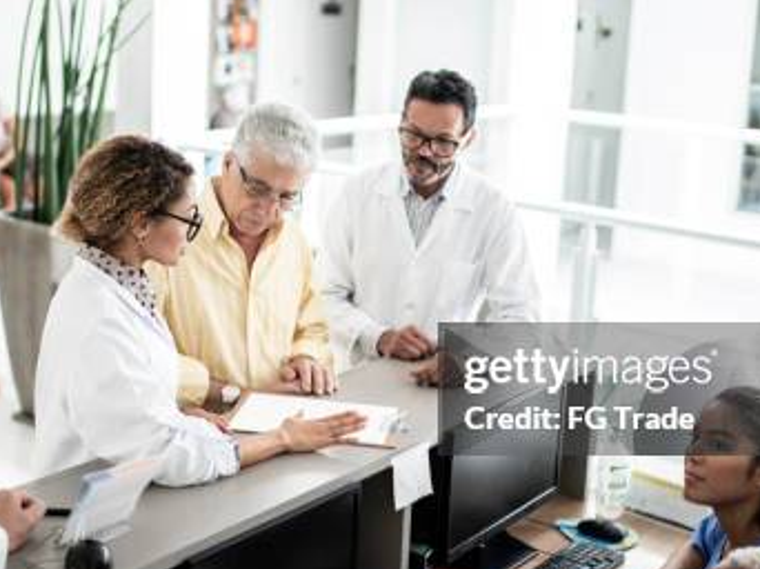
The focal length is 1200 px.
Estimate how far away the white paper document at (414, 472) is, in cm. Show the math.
Edge pixels: (408, 449), (414, 504)
Physical size: about 10.2 cm
Apparent size = sqrt((414 - 408)^2 + (504 - 449)^2) = 55 px
Distance = focal length * physical size / apparent size = 1200 * 10.2 / 55 = 222.5 cm
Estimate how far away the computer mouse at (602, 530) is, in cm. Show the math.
Edge pixels: (577, 523), (627, 535)
Physical size: about 11.8 cm
Apparent size = sqrt((627 - 577)^2 + (535 - 523)^2) = 51 px
Distance = focal length * physical size / apparent size = 1200 * 11.8 / 51 = 277.6 cm
